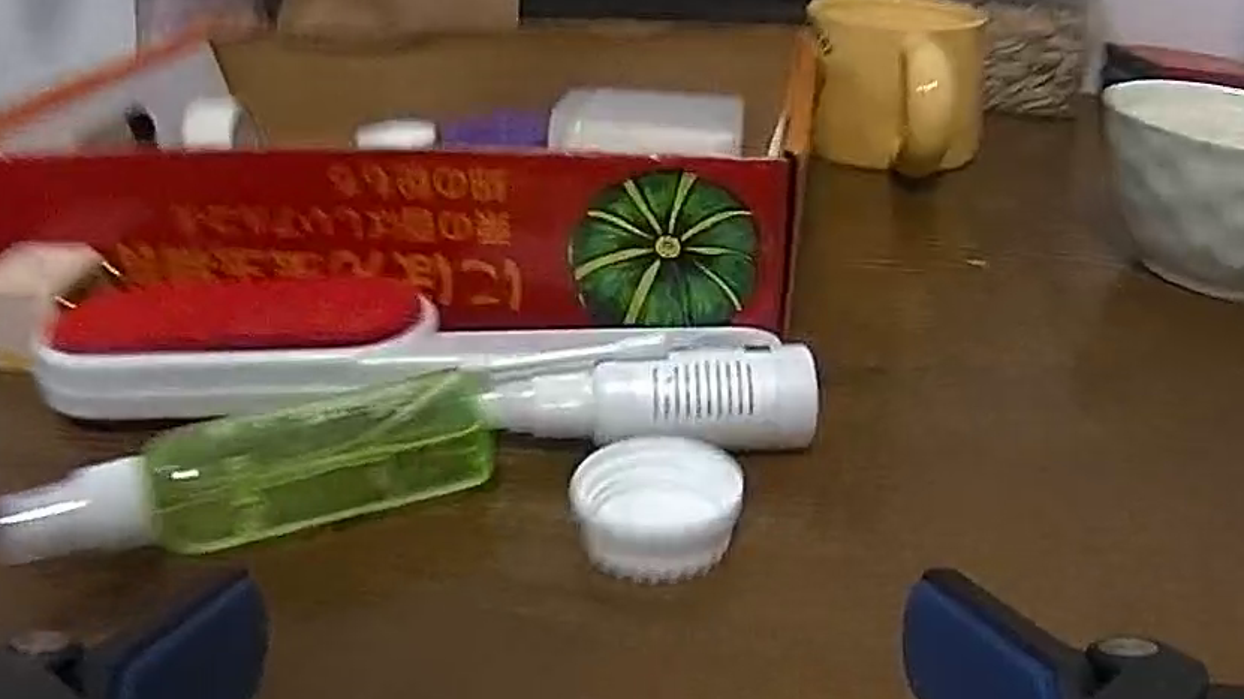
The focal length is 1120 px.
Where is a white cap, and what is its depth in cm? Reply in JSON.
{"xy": [657, 506], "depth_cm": 26.0}
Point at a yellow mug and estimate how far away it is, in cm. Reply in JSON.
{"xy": [897, 80], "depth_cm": 51.6}
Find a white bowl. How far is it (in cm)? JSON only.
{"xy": [1241, 184], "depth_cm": 35.8}
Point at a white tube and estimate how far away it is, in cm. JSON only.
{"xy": [695, 394], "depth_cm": 29.5}
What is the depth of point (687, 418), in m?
0.295
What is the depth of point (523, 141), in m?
0.526
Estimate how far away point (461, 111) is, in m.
0.570
